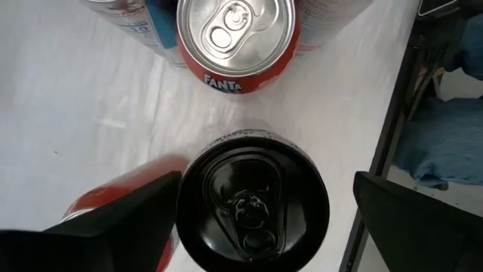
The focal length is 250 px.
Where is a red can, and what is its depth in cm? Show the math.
Position in the image: (237, 35)
Edges: (179, 46), (296, 46)
Size in the image = 296 - 179 = 117 px
Actual size ≈ 5.4 cm
Distance from the camera = focal length × actual size / size in the image = 250 × 5.4 / 117 = 11.5 cm
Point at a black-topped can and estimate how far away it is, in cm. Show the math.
Position in the image: (252, 212)
Edges: (178, 200), (327, 200)
Size in the image = 327 - 178 = 149 px
Actual size ≈ 5.3 cm
Distance from the camera = focal length × actual size / size in the image = 250 × 5.3 / 149 = 8.9 cm
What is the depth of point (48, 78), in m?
0.23
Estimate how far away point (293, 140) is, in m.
0.24
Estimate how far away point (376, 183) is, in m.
0.09
